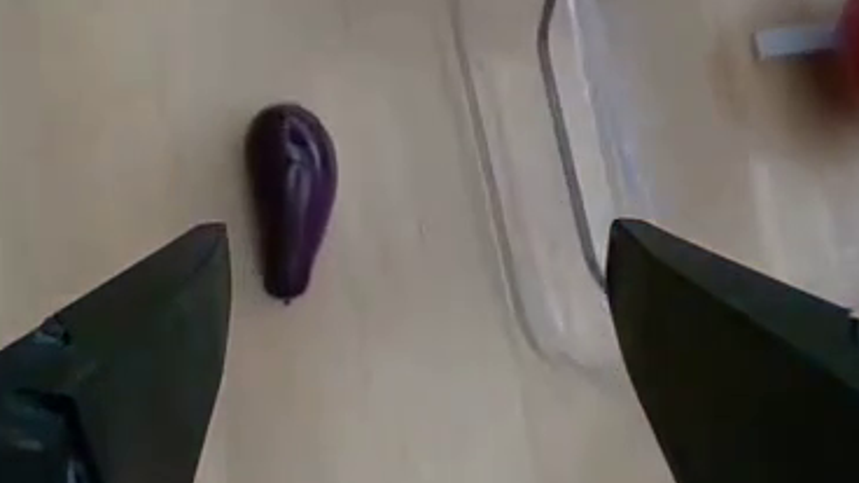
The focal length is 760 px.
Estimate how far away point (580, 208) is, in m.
0.244
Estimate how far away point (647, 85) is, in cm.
25.2
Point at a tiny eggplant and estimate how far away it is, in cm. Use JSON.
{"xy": [290, 192], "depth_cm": 21.8}
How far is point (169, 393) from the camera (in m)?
0.081
